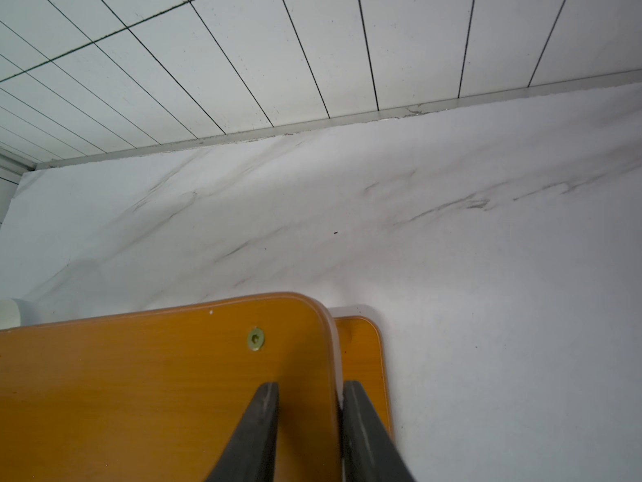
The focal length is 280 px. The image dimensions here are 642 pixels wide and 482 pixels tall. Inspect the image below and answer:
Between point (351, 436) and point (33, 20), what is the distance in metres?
0.429

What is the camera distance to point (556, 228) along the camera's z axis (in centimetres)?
21.2

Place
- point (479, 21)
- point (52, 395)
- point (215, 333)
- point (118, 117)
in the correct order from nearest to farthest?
point (215, 333)
point (52, 395)
point (479, 21)
point (118, 117)

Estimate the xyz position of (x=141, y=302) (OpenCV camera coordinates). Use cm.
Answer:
(-22.1, 7.0, 32.8)

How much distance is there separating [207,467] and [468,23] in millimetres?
314

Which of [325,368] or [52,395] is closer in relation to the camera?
[325,368]

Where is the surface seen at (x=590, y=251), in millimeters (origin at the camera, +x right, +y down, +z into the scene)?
(188, 7, 201)

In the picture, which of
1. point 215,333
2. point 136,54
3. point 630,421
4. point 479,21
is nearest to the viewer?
point 215,333

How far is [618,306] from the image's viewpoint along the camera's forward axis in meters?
0.188

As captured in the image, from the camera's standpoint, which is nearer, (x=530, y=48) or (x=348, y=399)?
(x=348, y=399)

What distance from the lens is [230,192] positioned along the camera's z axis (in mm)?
334

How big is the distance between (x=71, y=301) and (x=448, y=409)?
1.562 ft

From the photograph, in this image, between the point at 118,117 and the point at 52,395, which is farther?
the point at 118,117

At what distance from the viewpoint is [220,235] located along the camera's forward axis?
0.318m

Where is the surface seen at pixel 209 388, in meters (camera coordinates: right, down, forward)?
(-0.043, 0.052, 0.103)

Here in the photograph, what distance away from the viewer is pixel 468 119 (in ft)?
0.860

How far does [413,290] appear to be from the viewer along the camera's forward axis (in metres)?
0.231

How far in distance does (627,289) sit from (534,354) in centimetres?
7.0

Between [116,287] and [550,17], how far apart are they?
1.665 ft

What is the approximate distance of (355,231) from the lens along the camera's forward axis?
264 millimetres

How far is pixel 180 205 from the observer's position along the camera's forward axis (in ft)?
1.169

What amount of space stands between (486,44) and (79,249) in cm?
55.7

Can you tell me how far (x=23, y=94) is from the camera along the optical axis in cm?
35.8
